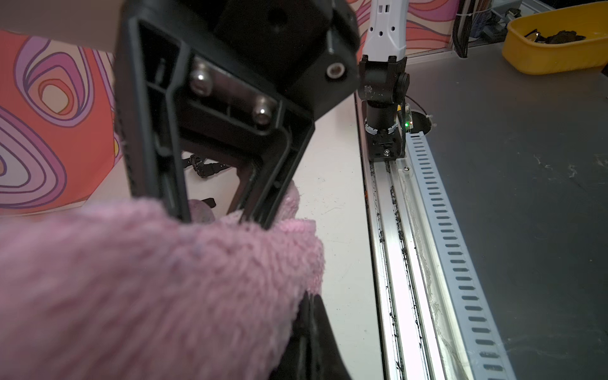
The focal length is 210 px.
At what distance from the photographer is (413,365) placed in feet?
0.792

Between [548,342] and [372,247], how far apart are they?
0.200 meters

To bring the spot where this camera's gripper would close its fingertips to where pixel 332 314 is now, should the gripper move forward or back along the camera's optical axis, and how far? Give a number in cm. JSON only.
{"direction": "forward", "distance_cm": 19.2}

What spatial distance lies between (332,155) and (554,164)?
36.7 cm

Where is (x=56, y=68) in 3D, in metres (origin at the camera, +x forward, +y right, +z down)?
(0.543, -0.636, -0.283)

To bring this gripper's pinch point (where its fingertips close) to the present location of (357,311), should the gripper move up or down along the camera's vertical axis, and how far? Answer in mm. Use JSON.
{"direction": "down", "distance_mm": 105}

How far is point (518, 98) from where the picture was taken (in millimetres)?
446

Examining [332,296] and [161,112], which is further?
[332,296]

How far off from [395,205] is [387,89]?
0.617ft

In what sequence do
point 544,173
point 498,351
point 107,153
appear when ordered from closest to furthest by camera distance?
point 498,351 < point 544,173 < point 107,153

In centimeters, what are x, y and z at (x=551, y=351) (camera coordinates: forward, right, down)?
(22.5, 26.1, 16.3)

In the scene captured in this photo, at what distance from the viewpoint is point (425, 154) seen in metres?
0.412

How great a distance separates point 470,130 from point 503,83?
0.578ft

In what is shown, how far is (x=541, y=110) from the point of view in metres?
0.415

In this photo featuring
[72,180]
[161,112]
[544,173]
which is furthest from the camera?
[72,180]

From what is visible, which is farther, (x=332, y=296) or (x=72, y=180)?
(x=72, y=180)

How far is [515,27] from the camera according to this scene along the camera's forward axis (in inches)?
19.94

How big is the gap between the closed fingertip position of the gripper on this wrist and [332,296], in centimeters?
22.9

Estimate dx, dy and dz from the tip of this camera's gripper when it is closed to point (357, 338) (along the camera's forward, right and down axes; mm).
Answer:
(172, 66, 127)

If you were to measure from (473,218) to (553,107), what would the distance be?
30.8cm

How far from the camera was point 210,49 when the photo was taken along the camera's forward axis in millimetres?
61

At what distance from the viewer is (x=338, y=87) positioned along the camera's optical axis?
0.252 feet

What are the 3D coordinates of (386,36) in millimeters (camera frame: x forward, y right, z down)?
(336, 129, -223)

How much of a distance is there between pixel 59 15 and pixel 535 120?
61.8 centimetres

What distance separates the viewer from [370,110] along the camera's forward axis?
42.4 centimetres

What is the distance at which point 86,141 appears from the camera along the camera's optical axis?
594 millimetres

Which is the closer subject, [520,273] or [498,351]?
[498,351]
